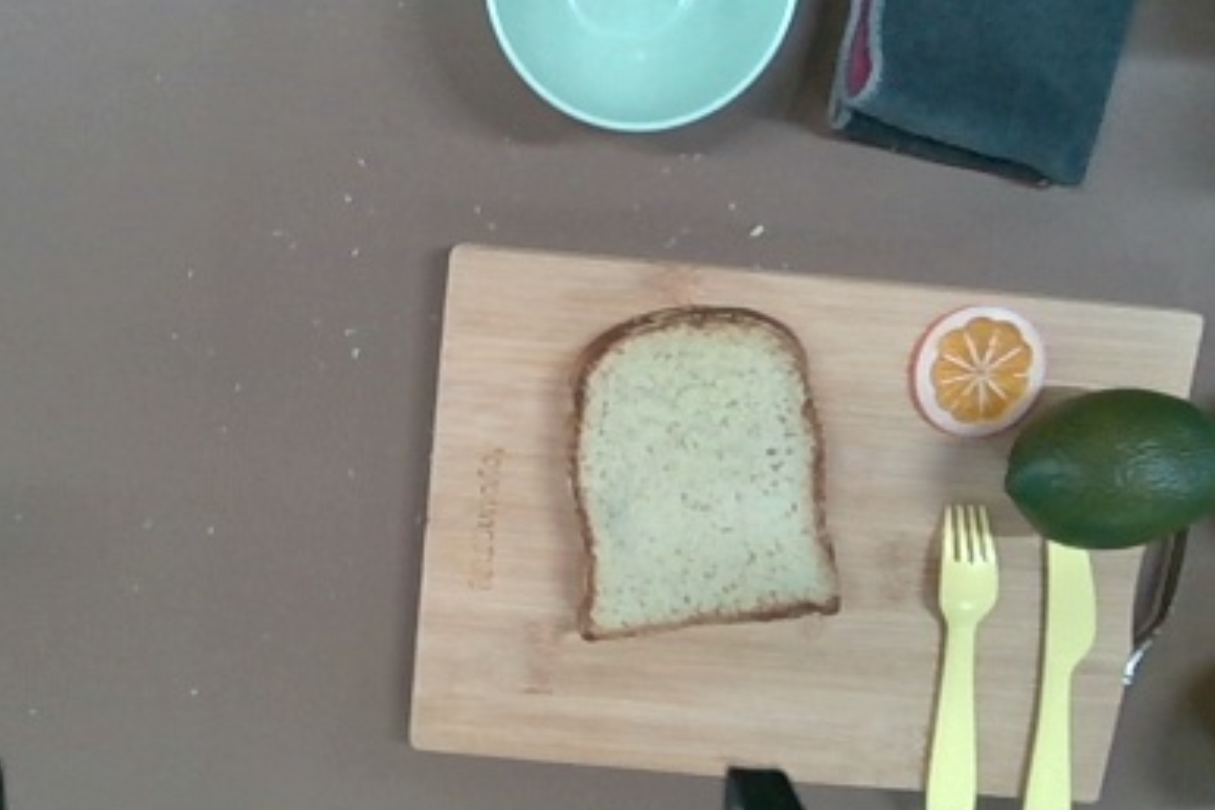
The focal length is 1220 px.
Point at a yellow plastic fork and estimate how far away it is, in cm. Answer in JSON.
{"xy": [968, 569], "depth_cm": 53.5}
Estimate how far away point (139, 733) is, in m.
0.59
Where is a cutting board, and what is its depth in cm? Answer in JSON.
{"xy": [830, 695], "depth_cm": 56.2}
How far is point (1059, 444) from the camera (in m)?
0.49
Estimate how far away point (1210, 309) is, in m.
0.53
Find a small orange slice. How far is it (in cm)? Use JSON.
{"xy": [974, 372], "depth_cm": 52.3}
